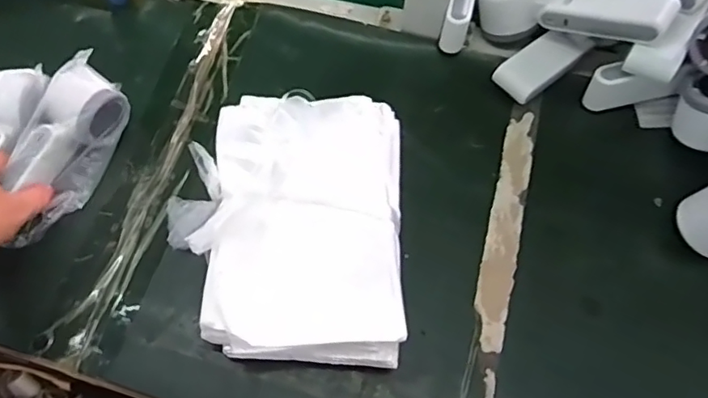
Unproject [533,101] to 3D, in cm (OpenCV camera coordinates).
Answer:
(16.6, -9.1, 55.8)

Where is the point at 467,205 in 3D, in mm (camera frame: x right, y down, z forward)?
(98, 6, 514)

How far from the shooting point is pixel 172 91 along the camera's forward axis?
55.5 centimetres

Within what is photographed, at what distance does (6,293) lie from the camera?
0.475m

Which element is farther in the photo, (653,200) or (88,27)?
(88,27)

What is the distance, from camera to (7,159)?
1.496ft

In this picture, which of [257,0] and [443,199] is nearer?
[443,199]

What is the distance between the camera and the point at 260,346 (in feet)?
1.307

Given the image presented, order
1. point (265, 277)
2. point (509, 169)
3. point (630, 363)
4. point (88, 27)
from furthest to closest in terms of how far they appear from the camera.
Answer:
point (88, 27) → point (509, 169) → point (630, 363) → point (265, 277)

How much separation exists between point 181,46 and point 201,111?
9.4cm

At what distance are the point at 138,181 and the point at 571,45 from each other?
1.396ft

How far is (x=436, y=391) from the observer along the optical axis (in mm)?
442

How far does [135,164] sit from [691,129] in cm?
50.4

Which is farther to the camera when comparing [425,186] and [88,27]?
[88,27]

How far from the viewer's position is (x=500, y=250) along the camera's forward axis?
497 mm

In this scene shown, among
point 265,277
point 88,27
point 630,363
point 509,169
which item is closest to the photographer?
point 265,277

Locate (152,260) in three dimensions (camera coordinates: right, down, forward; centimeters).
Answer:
(-17.6, 5.3, 46.9)

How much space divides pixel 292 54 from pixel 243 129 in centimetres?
12.4

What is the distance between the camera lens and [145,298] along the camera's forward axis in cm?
45.4

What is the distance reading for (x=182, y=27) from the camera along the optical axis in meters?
0.592

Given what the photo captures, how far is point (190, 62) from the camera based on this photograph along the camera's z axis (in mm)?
570

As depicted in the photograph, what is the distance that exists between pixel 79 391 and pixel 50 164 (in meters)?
0.372

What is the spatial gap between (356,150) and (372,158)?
0.61 inches
